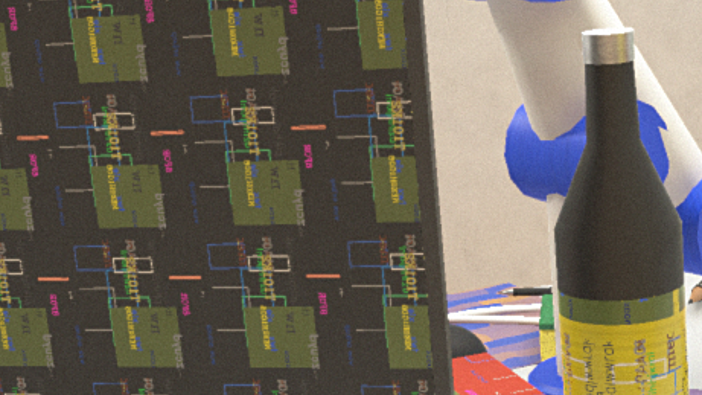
| the monitor @ <89, 214> depth estimate | 90.1 cm |
| farthest of the surface at <66, 377> and the surface at <675, 148> | the surface at <675, 148> |
| the bottle @ <622, 317> depth from viewpoint | 90.2 cm |
| depth to the surface at <695, 356> | 126.1 cm |
